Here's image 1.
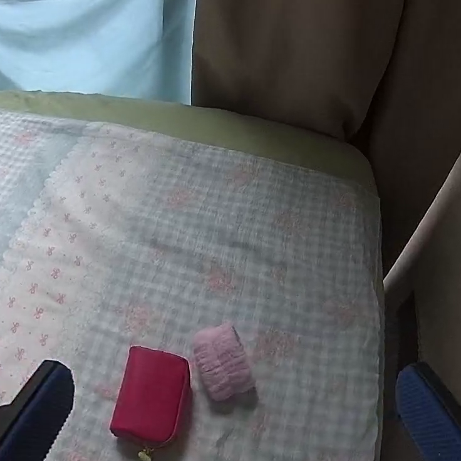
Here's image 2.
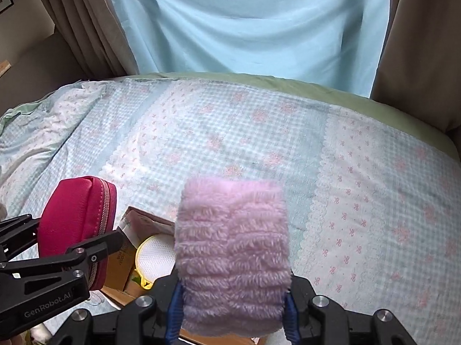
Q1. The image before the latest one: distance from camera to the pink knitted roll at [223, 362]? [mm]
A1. Around 388 millimetres.

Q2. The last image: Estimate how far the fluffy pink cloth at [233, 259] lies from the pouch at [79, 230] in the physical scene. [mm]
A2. approx 132 millimetres

